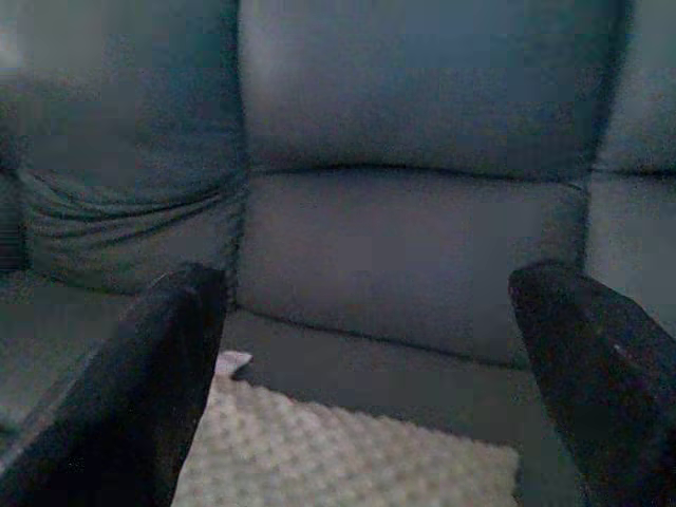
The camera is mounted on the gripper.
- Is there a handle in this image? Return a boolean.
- false
